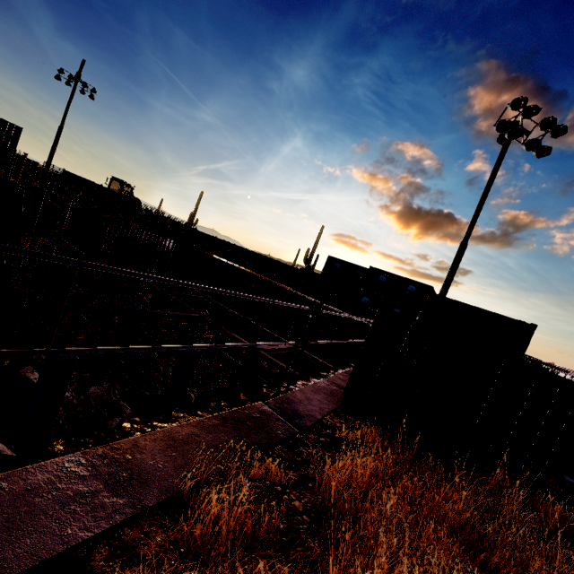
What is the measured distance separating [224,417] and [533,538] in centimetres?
319

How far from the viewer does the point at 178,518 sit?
69.4 inches

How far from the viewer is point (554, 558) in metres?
2.49

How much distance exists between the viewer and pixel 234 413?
3096 mm

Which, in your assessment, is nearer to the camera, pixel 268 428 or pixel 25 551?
pixel 25 551

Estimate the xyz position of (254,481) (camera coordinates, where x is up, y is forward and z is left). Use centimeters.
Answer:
(-156, 231, 26)

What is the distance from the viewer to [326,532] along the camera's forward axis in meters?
2.04

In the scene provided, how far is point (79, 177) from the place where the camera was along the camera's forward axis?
1090 inches

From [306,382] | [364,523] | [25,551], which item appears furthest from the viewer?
[306,382]

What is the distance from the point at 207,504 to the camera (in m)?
1.93

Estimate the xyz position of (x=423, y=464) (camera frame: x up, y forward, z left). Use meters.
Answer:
(-2.01, 3.26, -1.55)

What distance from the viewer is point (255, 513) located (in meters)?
1.94

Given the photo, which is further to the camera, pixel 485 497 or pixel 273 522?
pixel 485 497

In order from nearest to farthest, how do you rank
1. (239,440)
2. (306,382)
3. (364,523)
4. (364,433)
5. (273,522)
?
(273,522), (364,523), (239,440), (364,433), (306,382)

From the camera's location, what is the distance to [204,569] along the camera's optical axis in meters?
1.45

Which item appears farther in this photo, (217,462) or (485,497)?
(485,497)

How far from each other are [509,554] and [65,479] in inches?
133

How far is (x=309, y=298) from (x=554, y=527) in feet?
80.1

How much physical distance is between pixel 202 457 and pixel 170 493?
0.42m

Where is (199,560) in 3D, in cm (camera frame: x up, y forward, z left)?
(-150, 157, 48)

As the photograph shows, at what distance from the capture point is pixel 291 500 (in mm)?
2258

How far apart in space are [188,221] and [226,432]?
5570cm

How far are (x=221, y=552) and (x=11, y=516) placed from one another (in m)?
1.07
